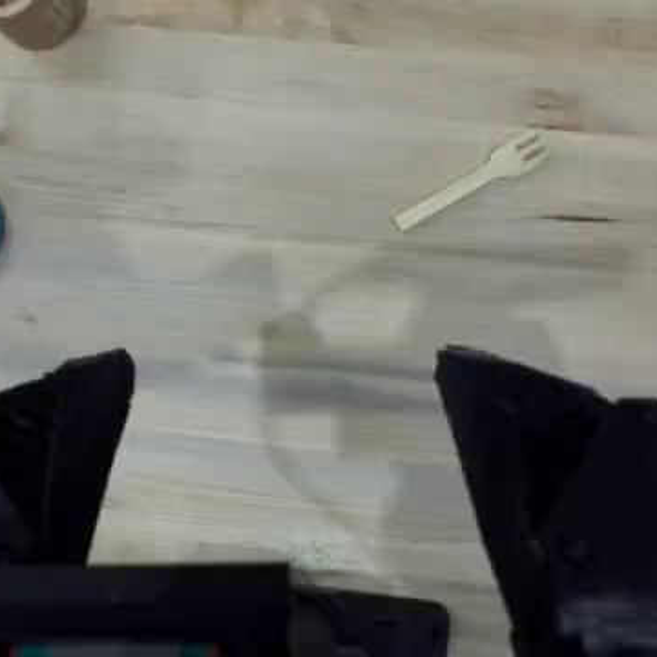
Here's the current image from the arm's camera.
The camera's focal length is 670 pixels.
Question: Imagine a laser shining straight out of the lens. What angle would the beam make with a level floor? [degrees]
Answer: Approx. 86 degrees.

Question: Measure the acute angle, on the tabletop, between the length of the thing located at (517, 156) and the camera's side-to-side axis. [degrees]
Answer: Approx. 26 degrees.

